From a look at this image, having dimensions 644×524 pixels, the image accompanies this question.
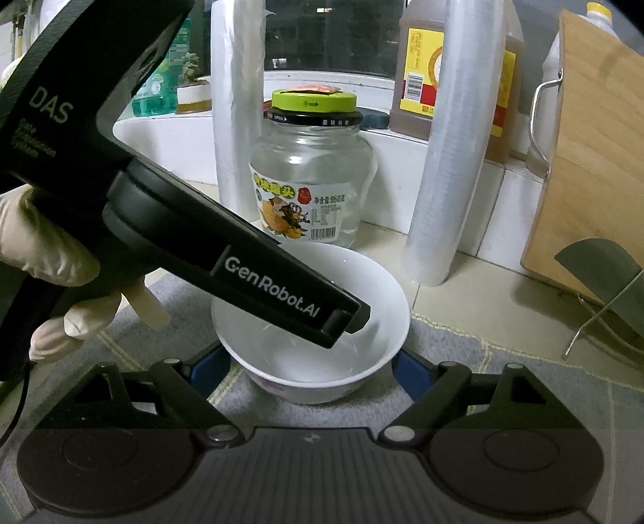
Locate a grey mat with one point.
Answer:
[502, 362]

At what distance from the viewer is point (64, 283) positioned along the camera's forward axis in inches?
2.82

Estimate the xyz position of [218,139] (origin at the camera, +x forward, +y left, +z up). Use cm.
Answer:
(27.9, 9.7, 14.1)

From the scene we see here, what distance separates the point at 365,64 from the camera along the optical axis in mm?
350

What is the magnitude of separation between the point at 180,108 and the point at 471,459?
53.3cm

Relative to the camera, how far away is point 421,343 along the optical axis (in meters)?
0.202

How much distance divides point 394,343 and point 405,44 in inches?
11.34

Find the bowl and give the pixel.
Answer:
[322,375]

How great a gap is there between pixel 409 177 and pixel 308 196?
130mm

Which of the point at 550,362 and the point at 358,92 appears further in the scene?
the point at 358,92

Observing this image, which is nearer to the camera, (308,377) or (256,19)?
(308,377)

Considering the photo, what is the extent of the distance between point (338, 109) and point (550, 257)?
0.204m

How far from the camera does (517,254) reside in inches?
10.87

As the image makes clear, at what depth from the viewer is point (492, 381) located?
3.18 inches

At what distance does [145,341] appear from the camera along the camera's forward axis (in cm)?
19.0

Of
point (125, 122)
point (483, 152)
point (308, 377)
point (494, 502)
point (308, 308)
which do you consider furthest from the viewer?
point (125, 122)

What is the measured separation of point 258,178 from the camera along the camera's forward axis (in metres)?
0.239

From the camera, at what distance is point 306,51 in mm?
373

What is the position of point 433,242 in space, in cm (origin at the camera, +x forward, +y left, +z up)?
(23.6, -10.2, 2.8)
